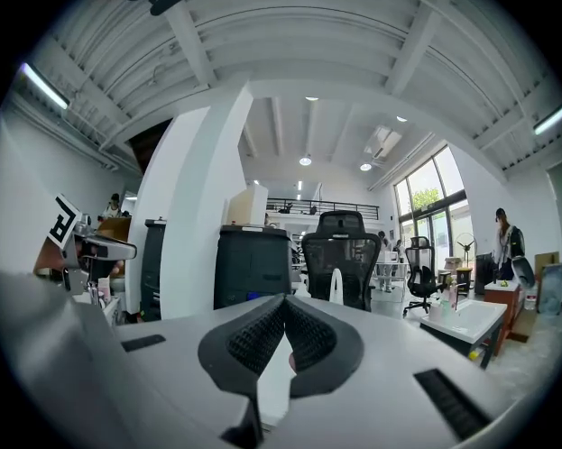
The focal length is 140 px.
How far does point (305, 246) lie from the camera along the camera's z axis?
932mm

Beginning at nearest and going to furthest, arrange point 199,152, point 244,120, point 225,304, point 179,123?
point 199,152, point 225,304, point 244,120, point 179,123

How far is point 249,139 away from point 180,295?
656.4 centimetres

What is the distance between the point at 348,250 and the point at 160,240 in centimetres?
142.5

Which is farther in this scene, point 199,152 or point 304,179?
point 304,179

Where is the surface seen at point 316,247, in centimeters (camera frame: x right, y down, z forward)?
(23.9, 15.7, 90.1)

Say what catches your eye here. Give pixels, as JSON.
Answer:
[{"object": "faucet", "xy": [336, 288]}]

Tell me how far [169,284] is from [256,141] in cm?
683.5

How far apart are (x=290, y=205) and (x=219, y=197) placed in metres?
6.03

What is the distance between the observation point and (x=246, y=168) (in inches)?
264.56

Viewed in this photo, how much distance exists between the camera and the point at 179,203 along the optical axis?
640mm

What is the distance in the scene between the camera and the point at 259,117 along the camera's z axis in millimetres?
4783

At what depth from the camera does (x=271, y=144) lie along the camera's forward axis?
6025mm

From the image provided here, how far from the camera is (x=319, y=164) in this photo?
653.4 cm

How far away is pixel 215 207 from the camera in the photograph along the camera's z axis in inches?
30.44

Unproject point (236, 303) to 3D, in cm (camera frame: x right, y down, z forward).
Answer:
(-29.2, 51.6, 79.8)

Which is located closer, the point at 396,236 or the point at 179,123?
the point at 179,123

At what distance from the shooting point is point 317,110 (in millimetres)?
4123
